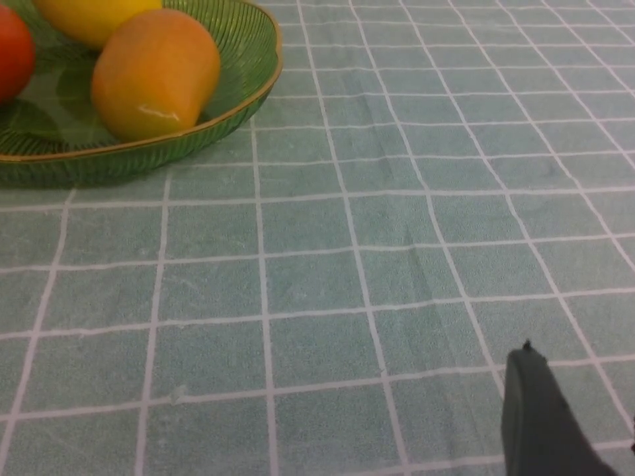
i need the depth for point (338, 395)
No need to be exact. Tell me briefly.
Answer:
In this image, the depth of point (338, 395) is roughly 243 millimeters.
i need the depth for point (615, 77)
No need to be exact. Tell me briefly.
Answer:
In this image, the depth of point (615, 77) is roughly 447 millimeters.
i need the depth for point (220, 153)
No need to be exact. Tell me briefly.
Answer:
In this image, the depth of point (220, 153) is roughly 366 millimeters.
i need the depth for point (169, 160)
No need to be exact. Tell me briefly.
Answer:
In this image, the depth of point (169, 160) is roughly 341 millimeters.
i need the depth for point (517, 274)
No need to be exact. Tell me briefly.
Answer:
In this image, the depth of point (517, 274) is roughly 294 millimeters.
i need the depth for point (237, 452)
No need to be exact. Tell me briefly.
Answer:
In this image, the depth of point (237, 452) is roughly 225 millimeters.
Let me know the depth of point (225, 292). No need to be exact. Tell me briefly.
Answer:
Point (225, 292) lies at roughly 283 millimeters from the camera.
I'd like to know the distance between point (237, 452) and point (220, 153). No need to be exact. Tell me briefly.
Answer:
The straight-line distance between point (237, 452) and point (220, 153) is 194 millimeters.
